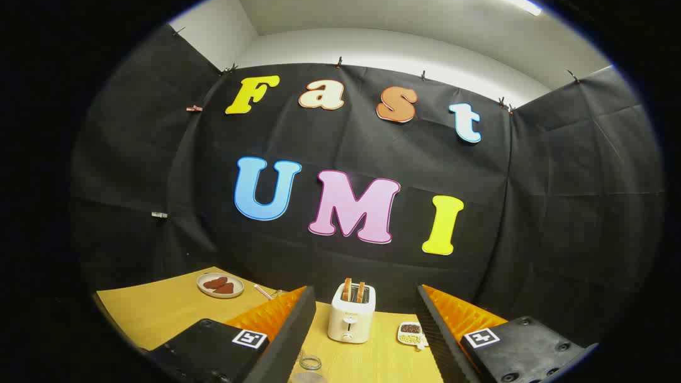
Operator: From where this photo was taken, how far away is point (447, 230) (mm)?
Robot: 740 millimeters
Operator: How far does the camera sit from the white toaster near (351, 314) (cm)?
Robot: 41.3 centimeters
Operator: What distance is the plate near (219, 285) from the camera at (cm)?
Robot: 64.8 centimeters
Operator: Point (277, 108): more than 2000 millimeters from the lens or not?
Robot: no
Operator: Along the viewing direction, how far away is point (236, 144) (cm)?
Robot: 92.4 centimeters
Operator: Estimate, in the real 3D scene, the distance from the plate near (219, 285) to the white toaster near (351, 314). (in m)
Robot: 0.577 meters
